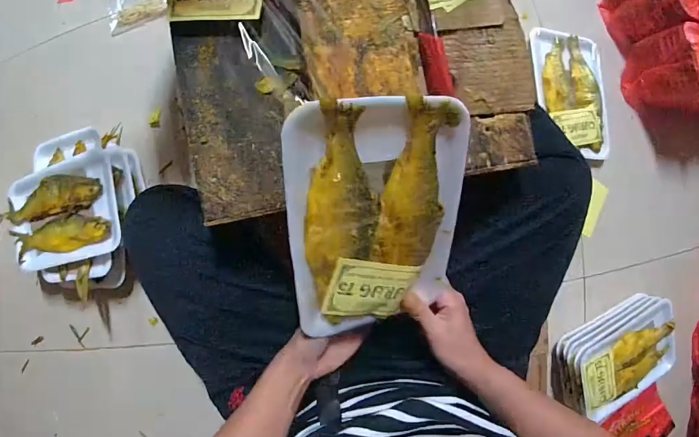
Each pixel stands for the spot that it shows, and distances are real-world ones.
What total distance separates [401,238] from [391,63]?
5.98 inches

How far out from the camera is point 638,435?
0.627m

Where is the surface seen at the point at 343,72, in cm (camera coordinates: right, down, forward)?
(-0.4, -12.4, 33.7)

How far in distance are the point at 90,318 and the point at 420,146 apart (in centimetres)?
59.9

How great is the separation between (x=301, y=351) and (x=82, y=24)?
2.218 ft

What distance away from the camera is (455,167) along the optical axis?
0.337 meters

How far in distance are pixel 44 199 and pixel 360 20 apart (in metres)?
0.504

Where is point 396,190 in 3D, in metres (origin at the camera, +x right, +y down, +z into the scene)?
(0.038, -0.022, 0.333)

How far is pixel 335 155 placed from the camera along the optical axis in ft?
1.009

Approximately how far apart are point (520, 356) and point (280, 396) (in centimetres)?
32.8

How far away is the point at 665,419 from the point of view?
659 mm

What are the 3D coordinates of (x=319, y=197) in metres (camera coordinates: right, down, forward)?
(-0.023, -0.016, 0.318)

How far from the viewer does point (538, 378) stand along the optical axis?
63.2 cm

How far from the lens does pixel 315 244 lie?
34.0 cm

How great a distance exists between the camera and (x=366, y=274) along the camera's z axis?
14.29 inches

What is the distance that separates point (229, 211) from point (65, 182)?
30.8 centimetres

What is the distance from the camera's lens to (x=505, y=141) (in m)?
0.402

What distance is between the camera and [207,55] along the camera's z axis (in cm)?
37.6
